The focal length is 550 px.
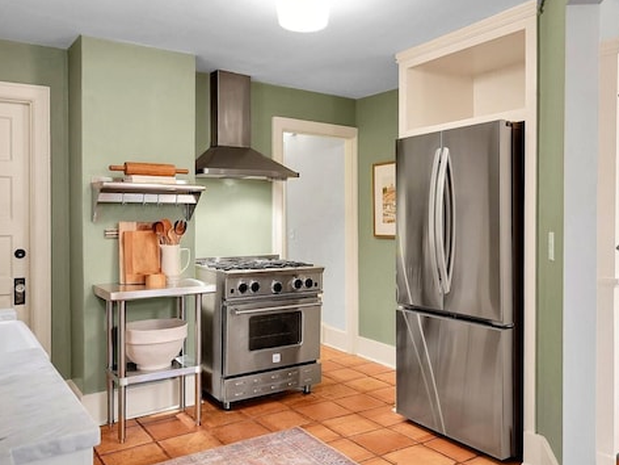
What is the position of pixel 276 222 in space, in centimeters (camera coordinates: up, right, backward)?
(8, -28, -466)

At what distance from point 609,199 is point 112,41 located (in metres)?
3.02

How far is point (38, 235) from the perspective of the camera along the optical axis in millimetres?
3641

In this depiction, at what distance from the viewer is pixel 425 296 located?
3196 millimetres

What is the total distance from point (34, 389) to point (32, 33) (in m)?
2.86

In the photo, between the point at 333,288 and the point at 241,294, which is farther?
the point at 333,288

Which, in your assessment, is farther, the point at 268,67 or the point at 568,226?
the point at 268,67

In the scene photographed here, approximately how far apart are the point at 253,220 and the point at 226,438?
1.87 m

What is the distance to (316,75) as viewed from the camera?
14.0 ft

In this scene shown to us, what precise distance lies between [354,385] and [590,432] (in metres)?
2.12

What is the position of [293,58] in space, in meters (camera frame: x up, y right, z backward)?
(1.22, -0.11, -3.83)

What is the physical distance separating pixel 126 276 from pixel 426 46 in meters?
2.39

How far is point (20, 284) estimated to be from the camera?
12.0ft

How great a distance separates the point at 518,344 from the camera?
2.82 metres

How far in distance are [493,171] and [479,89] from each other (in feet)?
3.84

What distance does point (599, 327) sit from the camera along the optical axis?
8.55 ft

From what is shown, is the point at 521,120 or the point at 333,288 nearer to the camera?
the point at 521,120

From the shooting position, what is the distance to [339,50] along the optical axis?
3600mm

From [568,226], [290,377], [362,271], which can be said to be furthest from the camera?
[362,271]

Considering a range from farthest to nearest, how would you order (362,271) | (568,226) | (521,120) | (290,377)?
(362,271) > (290,377) > (521,120) > (568,226)

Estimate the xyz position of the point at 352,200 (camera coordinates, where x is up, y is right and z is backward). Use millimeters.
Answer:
(300, 401, -5070)

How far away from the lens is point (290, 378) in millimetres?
3935

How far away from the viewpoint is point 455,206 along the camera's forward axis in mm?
2984
